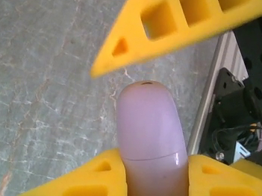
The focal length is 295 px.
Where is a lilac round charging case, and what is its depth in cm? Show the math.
Location: (151, 142)
Edge pixels: (123, 159), (186, 148)
Apparent size = sqrt((186 - 123)^2 + (159 - 148)^2) = 64 px
Physical size ≈ 1.8 cm
Depth = focal length * physical size / apparent size = 295 * 1.8 / 64 = 8.3 cm
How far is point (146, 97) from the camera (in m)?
0.089
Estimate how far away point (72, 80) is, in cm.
36.6
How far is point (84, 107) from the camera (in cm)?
36.0
